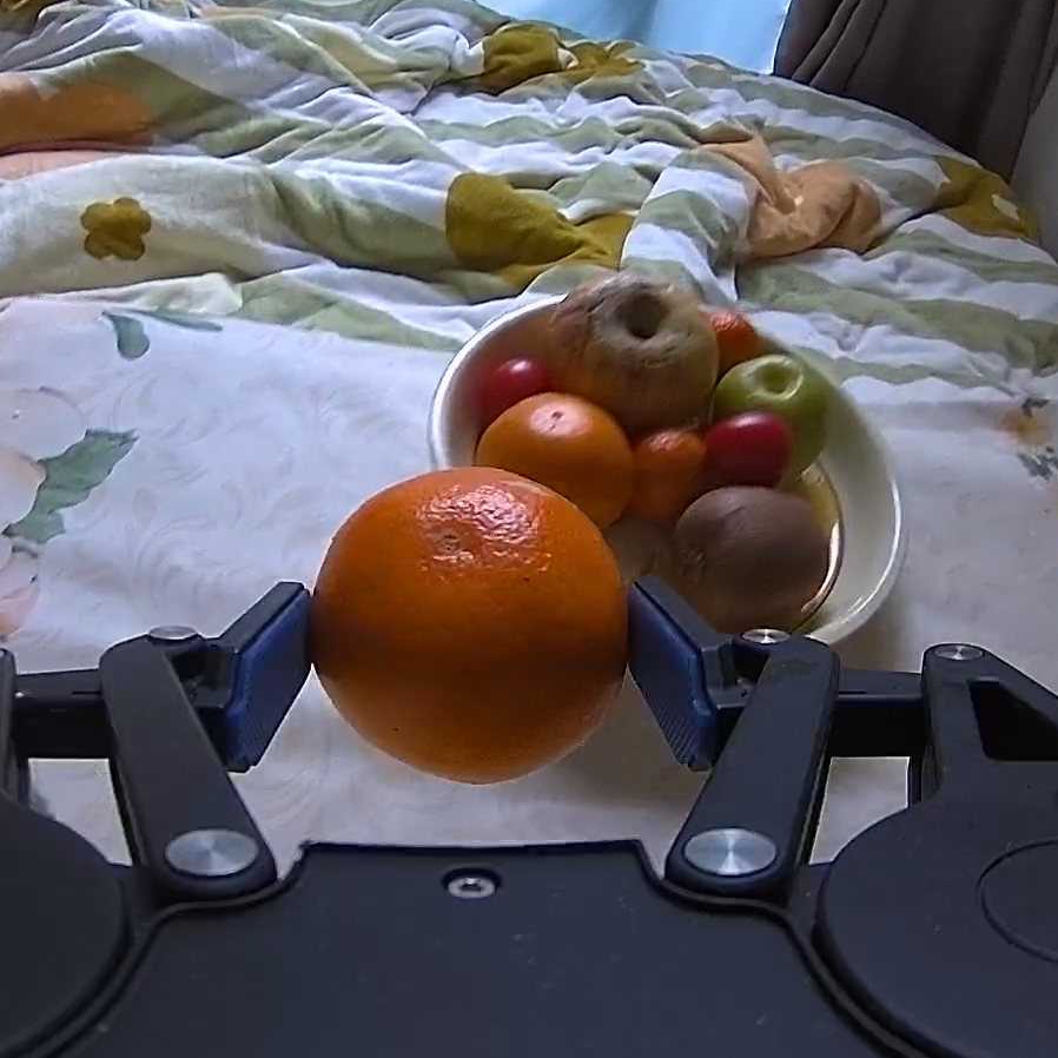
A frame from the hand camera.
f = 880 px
Pulling a string tight with the wrinkled brown apple at (632, 345) as the anchor and the large round orange at (468, 627) as the far end, which way does it stretch in the image, left or right?
(1) left
(2) right
Answer: 1
In a y-up frame laid over the photo, is the y component of the offset vector from the wrinkled brown apple at (632, 345) toward the large round orange at (468, 627) negative or positive?
(1) positive
(2) negative
Answer: 2
If the camera image were flipped horizontally, on which side of the wrinkled brown apple at (632, 345) would the large round orange at (468, 627) appear, left or right?
(1) left
(2) right
Answer: 2
Pulled directly away from the camera, would the large round orange at (468, 627) lead the way ahead of the wrinkled brown apple at (632, 345)?
(1) no
(2) yes
Answer: 1
